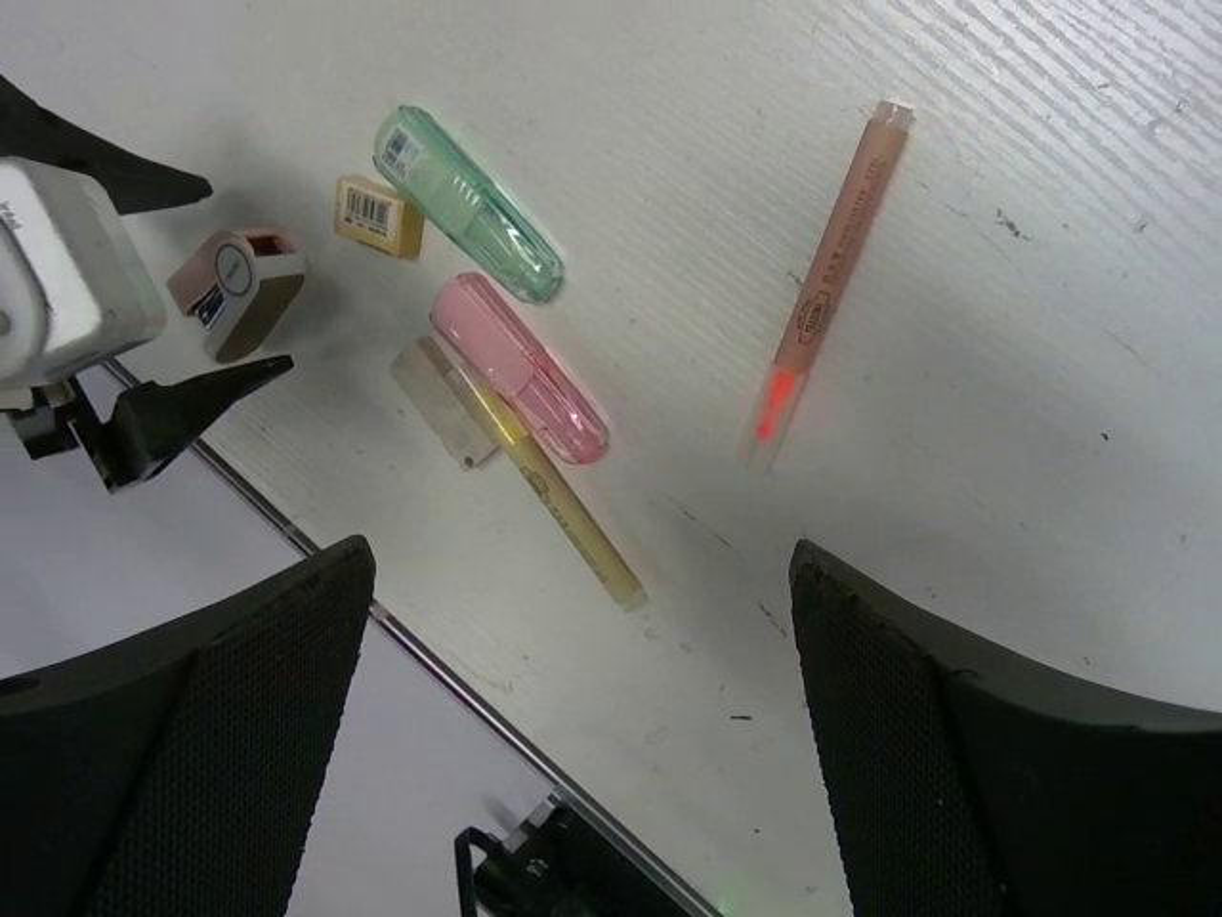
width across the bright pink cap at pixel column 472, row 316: 0.024 m
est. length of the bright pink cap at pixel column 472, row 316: 0.086 m
